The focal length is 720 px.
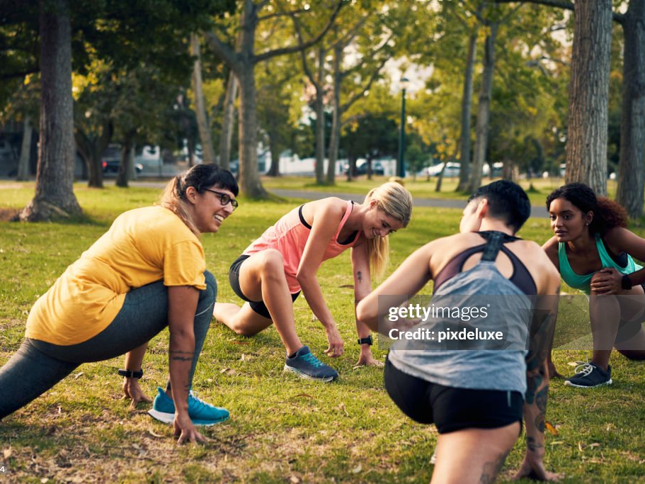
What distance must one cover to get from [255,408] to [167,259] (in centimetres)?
134

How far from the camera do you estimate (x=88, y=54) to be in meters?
17.3

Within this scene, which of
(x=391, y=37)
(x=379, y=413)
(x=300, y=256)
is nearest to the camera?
(x=379, y=413)

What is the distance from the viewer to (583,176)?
480 inches

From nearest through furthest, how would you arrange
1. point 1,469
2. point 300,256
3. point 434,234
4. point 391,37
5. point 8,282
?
1. point 1,469
2. point 300,256
3. point 8,282
4. point 434,234
5. point 391,37

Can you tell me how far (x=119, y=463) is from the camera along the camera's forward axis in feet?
11.6

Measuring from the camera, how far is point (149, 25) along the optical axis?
15688mm

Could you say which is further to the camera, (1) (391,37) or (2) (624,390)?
(1) (391,37)

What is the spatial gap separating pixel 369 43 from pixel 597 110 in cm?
2378

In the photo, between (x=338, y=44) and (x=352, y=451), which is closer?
(x=352, y=451)

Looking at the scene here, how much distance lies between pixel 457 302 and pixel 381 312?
0.41 meters

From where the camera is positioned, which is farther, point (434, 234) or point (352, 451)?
point (434, 234)

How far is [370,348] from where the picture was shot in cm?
591

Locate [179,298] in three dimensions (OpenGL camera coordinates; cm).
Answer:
(-71, -28, -356)

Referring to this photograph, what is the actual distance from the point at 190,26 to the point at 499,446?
14510mm

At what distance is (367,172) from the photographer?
7737 centimetres

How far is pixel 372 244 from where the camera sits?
533 centimetres

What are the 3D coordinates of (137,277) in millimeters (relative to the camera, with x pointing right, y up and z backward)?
(-948, -181, -3641)

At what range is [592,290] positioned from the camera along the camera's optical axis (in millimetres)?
5199

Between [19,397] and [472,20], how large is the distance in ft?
85.0

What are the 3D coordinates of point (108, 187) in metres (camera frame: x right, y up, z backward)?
(-9.77, 2.49, -32.52)

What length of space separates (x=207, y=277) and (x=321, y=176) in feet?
118

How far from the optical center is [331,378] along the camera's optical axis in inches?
198
